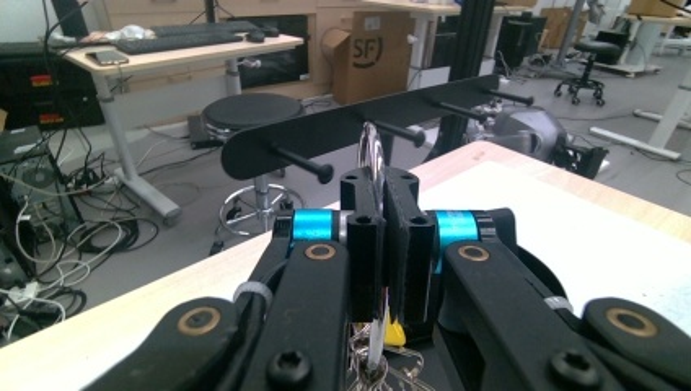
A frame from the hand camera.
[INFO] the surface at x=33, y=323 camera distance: 40.6 in
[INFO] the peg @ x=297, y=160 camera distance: 6.4 in
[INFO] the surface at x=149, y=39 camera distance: 49.3 in
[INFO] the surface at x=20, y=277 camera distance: 43.6 in
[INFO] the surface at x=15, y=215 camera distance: 44.7 in
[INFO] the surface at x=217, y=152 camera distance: 77.1 in
